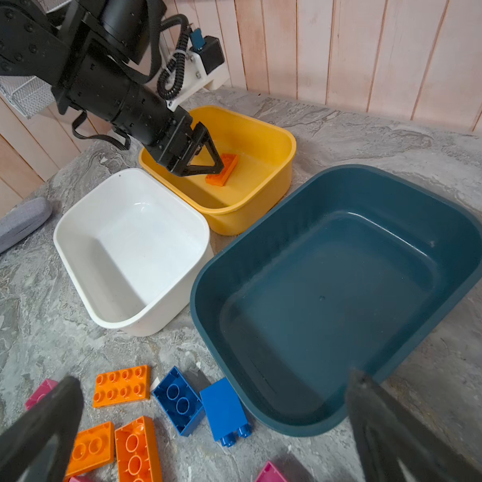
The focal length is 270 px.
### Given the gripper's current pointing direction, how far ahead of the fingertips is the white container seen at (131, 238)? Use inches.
13

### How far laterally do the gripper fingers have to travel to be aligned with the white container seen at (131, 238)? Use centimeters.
left: 12

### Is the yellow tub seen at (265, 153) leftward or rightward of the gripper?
right

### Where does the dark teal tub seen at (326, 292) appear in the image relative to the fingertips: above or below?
above

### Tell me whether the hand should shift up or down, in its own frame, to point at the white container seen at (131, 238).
down

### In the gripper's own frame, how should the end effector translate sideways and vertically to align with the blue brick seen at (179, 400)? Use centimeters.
left: 3, down: 16

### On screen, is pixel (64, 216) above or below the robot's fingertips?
above

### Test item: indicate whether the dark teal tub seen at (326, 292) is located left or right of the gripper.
right

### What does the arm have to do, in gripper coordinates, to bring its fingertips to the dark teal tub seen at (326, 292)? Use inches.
right: 5, down: 4, forward: 7

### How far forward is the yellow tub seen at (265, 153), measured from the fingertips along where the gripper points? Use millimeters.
369

